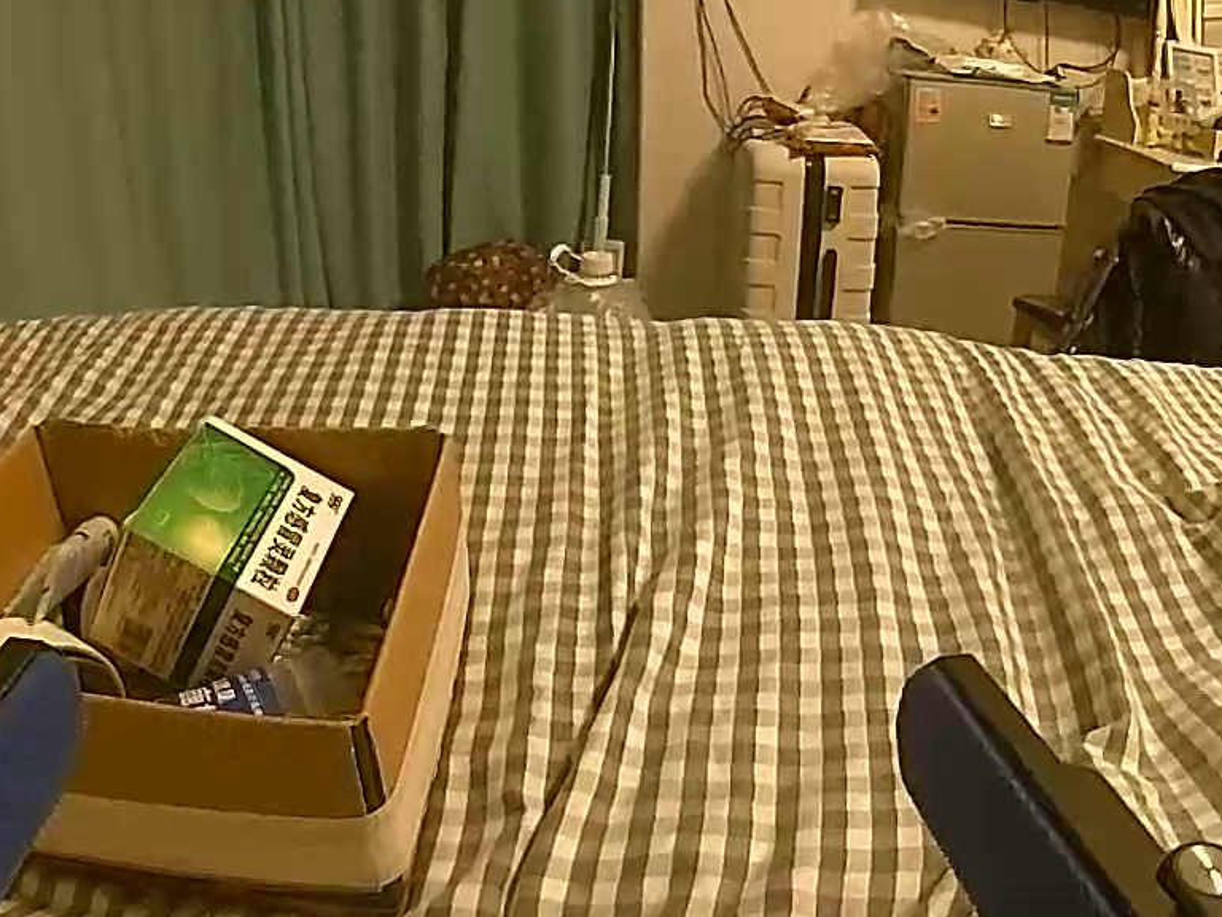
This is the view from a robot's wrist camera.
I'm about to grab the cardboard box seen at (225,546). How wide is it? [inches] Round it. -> 3in
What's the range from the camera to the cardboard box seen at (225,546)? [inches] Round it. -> 15in
